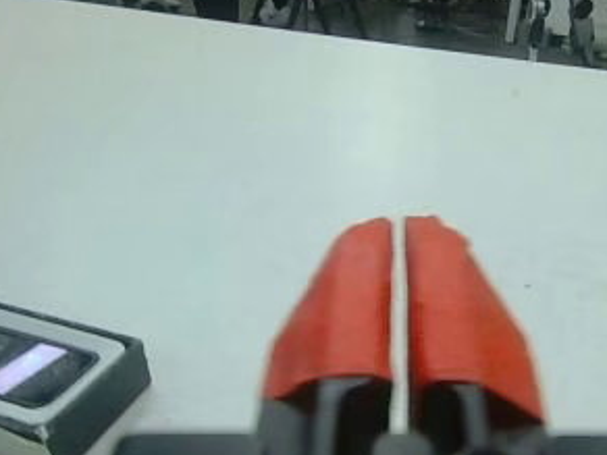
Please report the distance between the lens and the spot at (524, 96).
~54.1 centimeters
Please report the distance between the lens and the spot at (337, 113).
~50.6 centimeters
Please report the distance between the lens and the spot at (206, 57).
~65.9 centimeters
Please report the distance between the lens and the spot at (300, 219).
~34.6 centimeters
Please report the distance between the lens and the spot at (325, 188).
~38.1 centimeters
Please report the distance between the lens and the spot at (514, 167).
~40.3 centimeters
